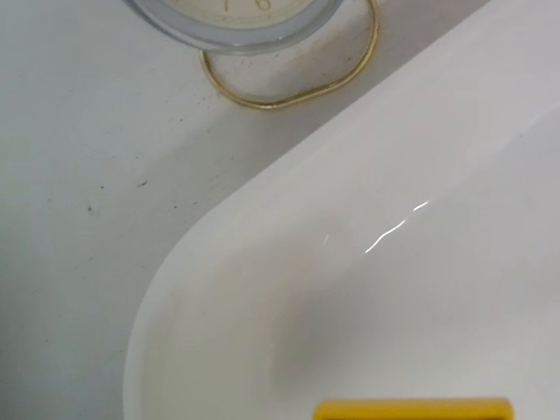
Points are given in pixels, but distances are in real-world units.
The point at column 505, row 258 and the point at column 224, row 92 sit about 131 millimeters from each other.
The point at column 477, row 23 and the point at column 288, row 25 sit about 83 millimeters from each other.
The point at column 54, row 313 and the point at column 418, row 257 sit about 144 millimeters from each other.
